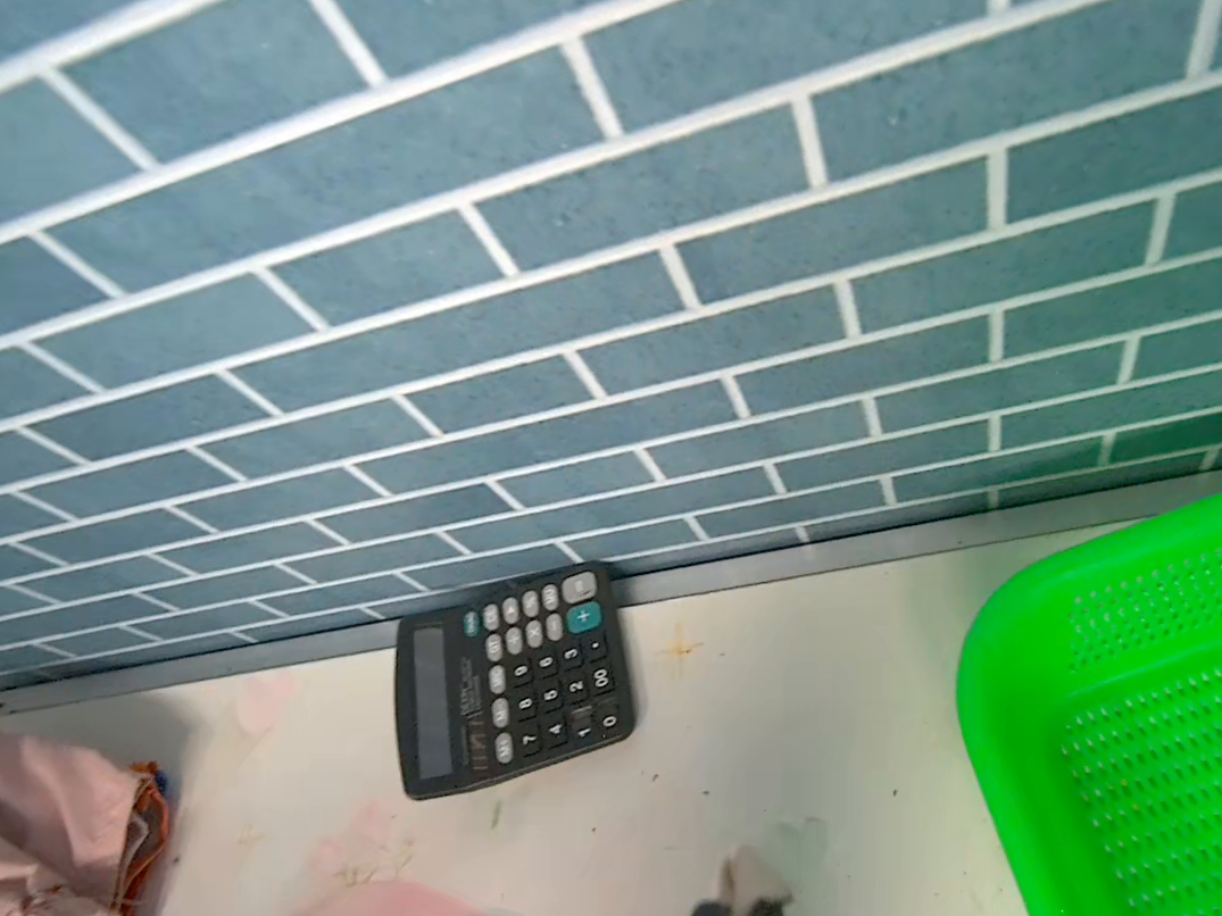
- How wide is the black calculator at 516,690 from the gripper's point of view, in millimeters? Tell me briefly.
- The black calculator at 516,690 has a width of 146 mm.
